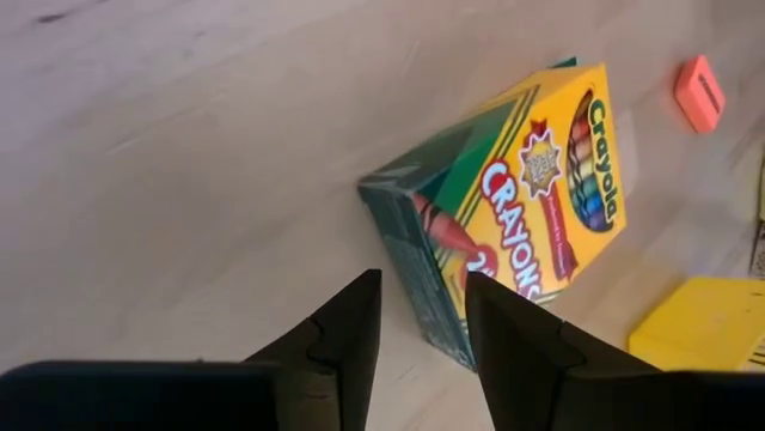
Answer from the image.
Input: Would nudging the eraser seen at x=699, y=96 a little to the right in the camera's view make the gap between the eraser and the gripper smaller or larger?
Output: larger
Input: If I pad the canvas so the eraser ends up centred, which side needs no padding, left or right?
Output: left
